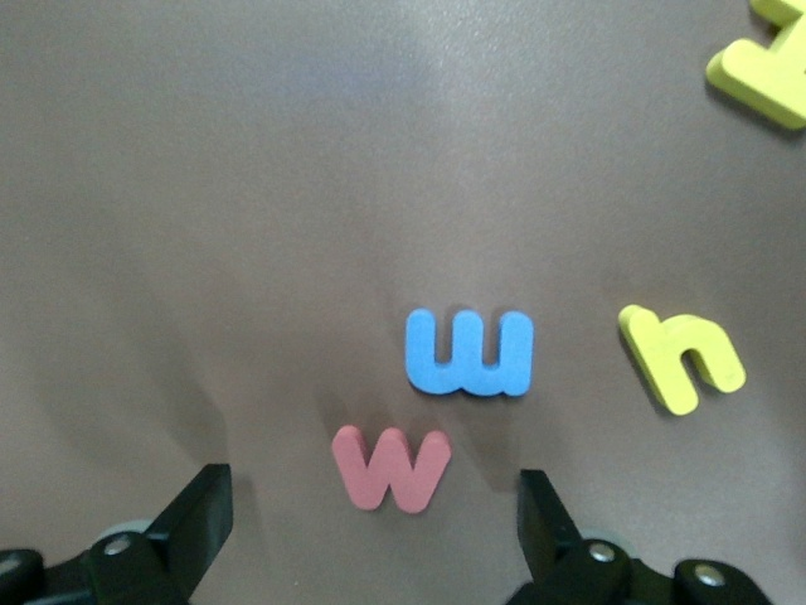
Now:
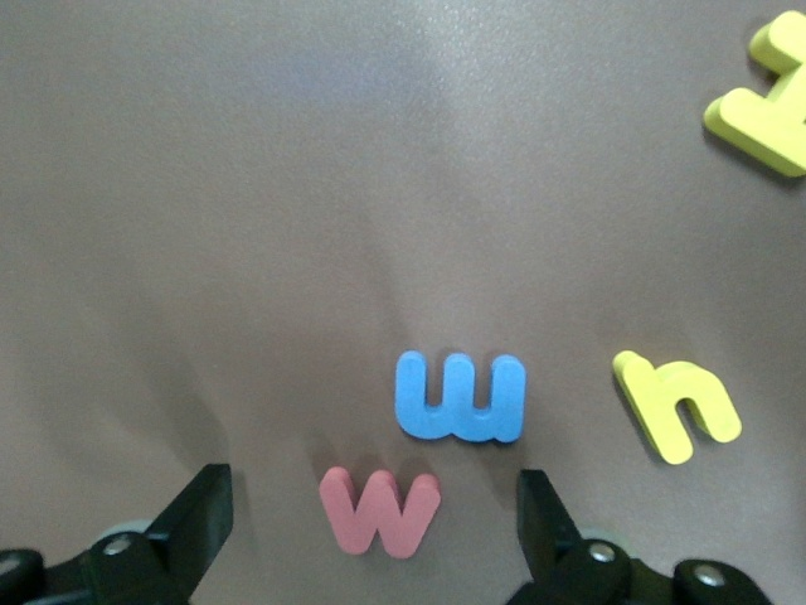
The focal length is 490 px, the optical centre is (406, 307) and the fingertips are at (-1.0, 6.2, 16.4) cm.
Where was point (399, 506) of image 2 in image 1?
[410, 462]
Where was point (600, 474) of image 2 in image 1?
[606, 428]
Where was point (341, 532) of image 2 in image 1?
[354, 488]
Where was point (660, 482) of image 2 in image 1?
[665, 434]
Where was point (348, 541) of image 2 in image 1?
[361, 497]
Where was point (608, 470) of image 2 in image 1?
[615, 424]
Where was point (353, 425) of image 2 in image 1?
[364, 383]
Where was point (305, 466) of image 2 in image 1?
[317, 424]
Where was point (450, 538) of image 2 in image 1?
[460, 494]
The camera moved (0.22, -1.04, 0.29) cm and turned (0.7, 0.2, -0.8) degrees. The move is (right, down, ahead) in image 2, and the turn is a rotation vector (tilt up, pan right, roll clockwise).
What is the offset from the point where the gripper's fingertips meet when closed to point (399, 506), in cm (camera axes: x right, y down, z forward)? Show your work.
In image 1: (410, 462)
Lens distortion: small
Corrected for the turn = (410, 462) rotated by (-0.7, -0.2, 0.8) degrees = (406, 469)
Parallax in y = 469 - 506 = -37 px
Pixels from centre = 469 - 307 = 162 px
Depth = (focal length · move down - pixels from centre · move ahead) / parallax = (490 · (-1.04) - 162 · 0.29) / (-37) = (-509.6 - 46.98) / (-37) = -556.58 / (-37) = 15.0 cm
Right of the camera = (x - centre x) · depth / focal length = (399 - 406) · 15.0 / 490 = -0.2 cm
Down from the camera = (y - centre y) · depth / focal length = (506 - 307) · 15.0 / 490 = 6.1 cm
Offset = (right, down, depth) - fingertips = (-0.2, 6.1, 15.0) - (-1.0, 6.2, 16.4) = (0.8, -0.1, -1.4) cm
Between the fingers? yes
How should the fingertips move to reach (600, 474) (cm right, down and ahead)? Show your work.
In image 1: (606, 428)
Lens distortion: small
Corrected for the turn = (606, 428) rotated by (-0.7, -0.2, 0.8) degrees = (603, 437)
Parallax in y = 437 - 474 = -37 px
Pixels from centre = 437 - 307 = 130 px
Depth = (focal length · move down - pixels from centre · move ahead) / parallax = (490 · (-1.04) - 130 · 0.29) / (-37) = (-509.6 - 37.7) / (-37) = -547.3 / (-37) = 14.8 cm
Right of the camera = (x - centre x) · depth / focal length = (600 - 406) · 14.8 / 490 = 5.9 cm
Down from the camera = (y - centre y) · depth / focal length = (474 - 307) · 14.8 / 490 = 5.0 cm
Offset = (right, down, depth) - fingertips = (5.9, 5.0, 14.8) - (-1.0, 6.2, 16.4) = (6.9, -1.2, -1.6) cm
Between the fingers? no
